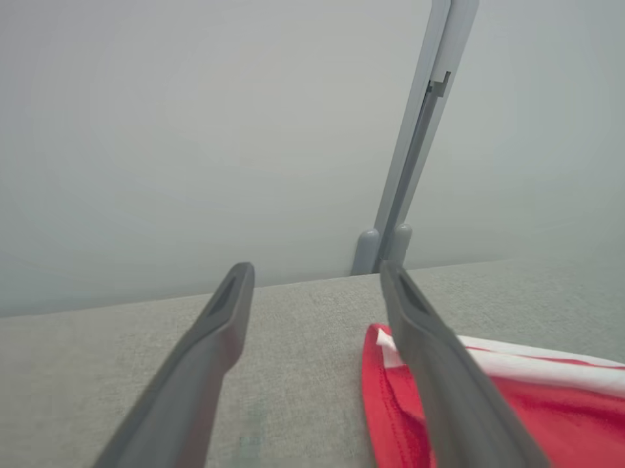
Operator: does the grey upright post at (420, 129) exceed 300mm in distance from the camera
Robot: Yep.
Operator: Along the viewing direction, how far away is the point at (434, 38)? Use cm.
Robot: Its depth is about 45cm.
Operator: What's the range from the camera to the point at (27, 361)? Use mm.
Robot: 174mm or so.
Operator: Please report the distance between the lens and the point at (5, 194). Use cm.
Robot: About 38cm from the camera.
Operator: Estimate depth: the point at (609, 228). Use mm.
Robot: 880mm or so.
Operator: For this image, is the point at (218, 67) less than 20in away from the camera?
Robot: Yep.
